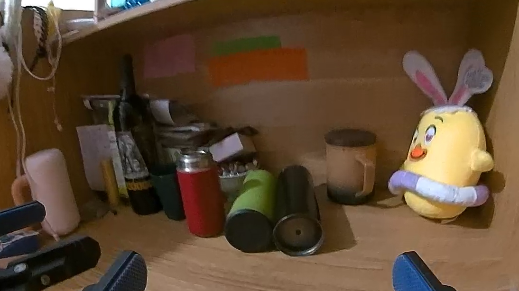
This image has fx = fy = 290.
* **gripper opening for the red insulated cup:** 5.8 cm.
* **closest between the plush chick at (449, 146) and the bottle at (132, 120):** The plush chick.
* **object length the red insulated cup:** 12.9 cm.
